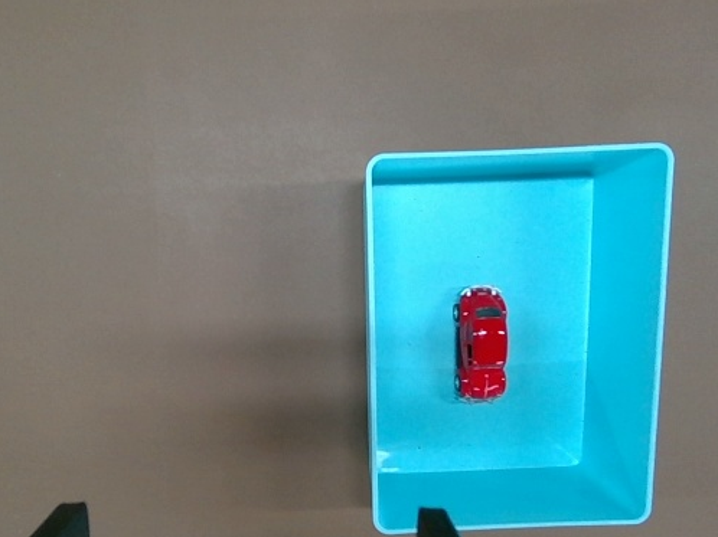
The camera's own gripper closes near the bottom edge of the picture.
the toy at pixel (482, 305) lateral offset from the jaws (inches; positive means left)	-7.4
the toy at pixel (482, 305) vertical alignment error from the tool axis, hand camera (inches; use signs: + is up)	+1.2
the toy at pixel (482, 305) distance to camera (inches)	20.3
